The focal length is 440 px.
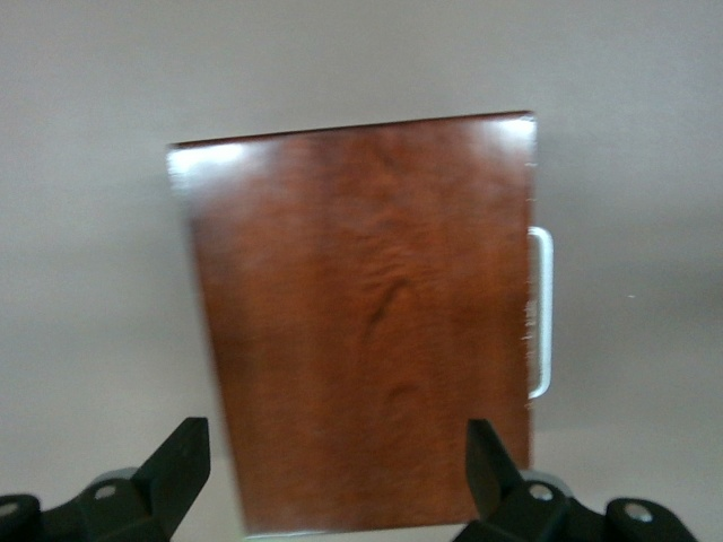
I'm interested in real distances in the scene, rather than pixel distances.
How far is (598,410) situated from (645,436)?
0.08 meters

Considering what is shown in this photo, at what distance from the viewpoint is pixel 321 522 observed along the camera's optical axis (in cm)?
38.6

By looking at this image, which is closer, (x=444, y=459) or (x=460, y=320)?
(x=460, y=320)

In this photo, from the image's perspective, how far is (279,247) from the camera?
328 mm

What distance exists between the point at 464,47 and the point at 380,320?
34.2 cm

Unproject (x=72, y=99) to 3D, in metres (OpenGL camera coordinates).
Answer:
(-0.339, 0.204, -0.503)

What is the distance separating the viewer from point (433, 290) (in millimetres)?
335

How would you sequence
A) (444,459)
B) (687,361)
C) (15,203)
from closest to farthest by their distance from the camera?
(444,459) → (15,203) → (687,361)

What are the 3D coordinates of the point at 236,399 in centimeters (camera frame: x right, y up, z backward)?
(-10.6, -10.1, -35.9)

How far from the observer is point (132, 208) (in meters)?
0.53

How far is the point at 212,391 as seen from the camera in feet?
1.94

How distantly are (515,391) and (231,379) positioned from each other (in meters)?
0.23

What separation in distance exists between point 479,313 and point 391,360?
7.8 centimetres

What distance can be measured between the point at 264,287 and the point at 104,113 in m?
0.35

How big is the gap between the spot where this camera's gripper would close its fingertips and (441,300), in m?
0.19

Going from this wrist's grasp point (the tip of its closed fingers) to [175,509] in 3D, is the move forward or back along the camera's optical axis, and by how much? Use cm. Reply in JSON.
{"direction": "back", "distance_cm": 3.6}

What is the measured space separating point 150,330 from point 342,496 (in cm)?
34.5

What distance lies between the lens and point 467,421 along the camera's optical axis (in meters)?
0.36

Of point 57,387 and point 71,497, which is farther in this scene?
point 71,497

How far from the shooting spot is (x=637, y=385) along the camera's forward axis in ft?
1.92

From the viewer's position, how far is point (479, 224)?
323mm

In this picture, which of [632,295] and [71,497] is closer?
[632,295]

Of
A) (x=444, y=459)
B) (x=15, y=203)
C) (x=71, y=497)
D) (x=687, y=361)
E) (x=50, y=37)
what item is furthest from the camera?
(x=71, y=497)

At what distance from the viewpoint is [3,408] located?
59.7 cm

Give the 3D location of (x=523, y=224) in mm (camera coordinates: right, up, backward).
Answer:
(117, 38, -323)

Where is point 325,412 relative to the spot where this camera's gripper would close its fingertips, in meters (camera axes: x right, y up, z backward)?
(-0.022, -0.050, -0.196)

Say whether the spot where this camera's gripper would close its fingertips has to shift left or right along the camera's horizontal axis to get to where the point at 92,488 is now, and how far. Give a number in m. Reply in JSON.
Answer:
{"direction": "left", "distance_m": 0.058}
